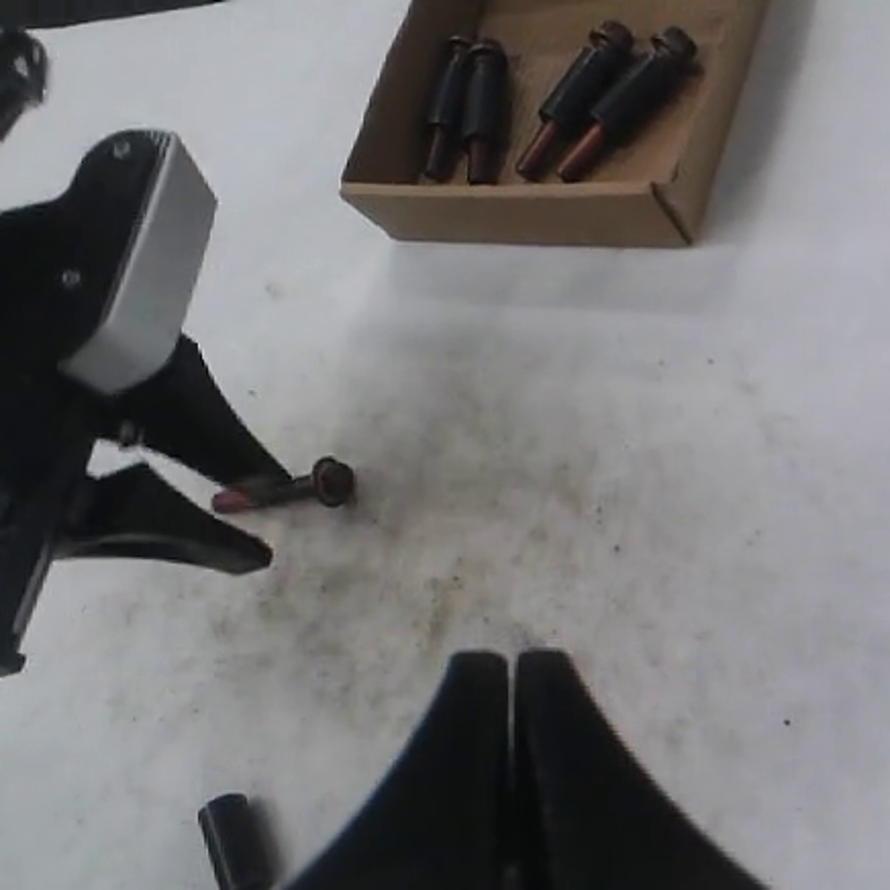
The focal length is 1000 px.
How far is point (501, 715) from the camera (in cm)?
9.8
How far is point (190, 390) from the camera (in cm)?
34.1
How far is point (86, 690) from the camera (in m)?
0.439
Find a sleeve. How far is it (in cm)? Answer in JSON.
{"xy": [233, 846], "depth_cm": 35.7}
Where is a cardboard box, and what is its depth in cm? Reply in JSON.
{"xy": [529, 211], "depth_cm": 38.9}
